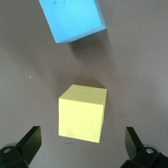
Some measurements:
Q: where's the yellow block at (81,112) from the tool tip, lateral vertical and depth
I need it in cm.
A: 0.3 centimetres left, 1.8 centimetres up, 2.5 centimetres forward
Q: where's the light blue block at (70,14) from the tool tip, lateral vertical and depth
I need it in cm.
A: 1.4 centimetres left, 13.7 centimetres up, 0.8 centimetres forward
